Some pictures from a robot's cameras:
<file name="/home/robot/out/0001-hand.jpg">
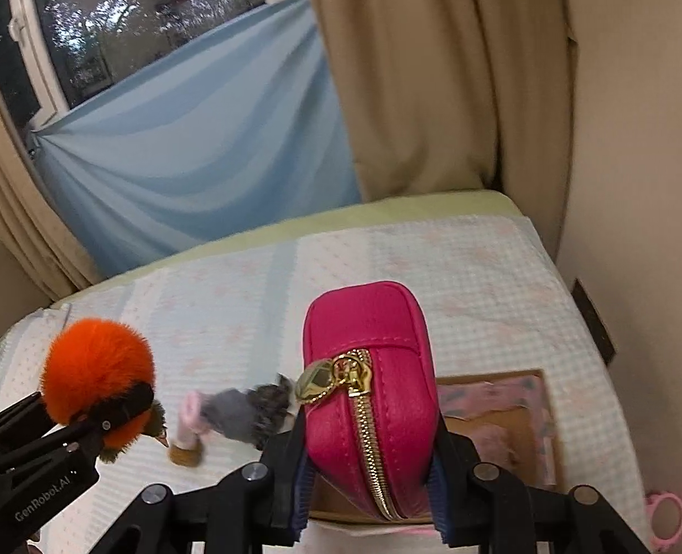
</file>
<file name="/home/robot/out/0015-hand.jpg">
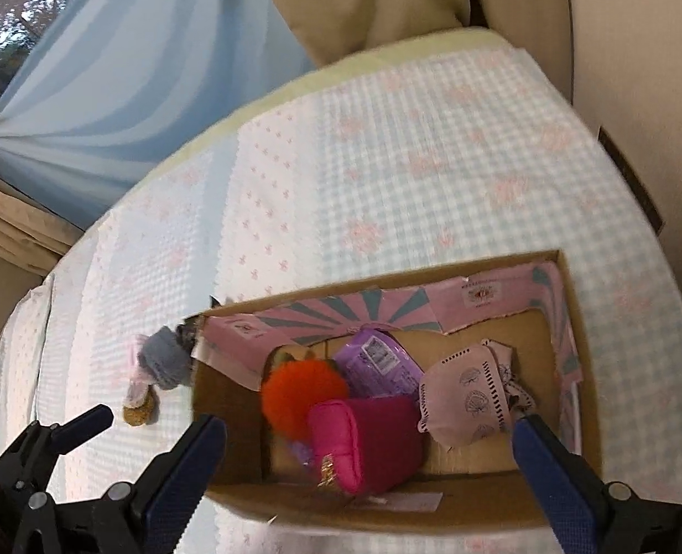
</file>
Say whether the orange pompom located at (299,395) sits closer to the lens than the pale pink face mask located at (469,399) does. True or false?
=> False
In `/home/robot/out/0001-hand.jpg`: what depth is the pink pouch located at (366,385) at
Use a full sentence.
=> The camera sees the pink pouch located at (366,385) at a depth of 8.6 cm.
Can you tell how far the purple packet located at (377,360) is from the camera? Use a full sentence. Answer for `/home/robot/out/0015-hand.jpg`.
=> The purple packet located at (377,360) has a depth from the camera of 28.7 cm.
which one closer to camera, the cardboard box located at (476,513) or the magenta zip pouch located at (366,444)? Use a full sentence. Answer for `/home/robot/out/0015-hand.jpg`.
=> For the cardboard box located at (476,513) versus the magenta zip pouch located at (366,444), closer to the camera is the cardboard box.
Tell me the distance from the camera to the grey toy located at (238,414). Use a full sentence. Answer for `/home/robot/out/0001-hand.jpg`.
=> The grey toy located at (238,414) has a depth from the camera of 43.7 cm.
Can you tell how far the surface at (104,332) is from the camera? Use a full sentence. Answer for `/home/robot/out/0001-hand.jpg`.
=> The estimated depth of the surface at (104,332) from the camera is 15.9 cm.
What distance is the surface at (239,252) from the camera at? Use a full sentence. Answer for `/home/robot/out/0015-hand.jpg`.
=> Relative to the camera, the surface at (239,252) sits at a depth of 43.9 cm.
